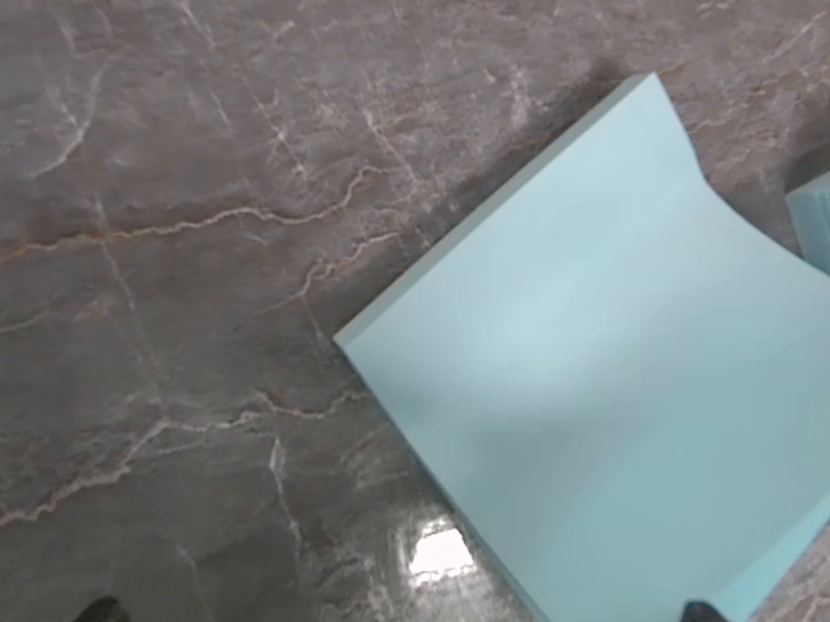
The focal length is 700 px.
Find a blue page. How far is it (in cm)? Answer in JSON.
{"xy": [648, 396], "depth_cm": 12.5}
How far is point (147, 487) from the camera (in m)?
0.112
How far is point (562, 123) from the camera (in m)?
0.136
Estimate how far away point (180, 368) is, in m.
0.113
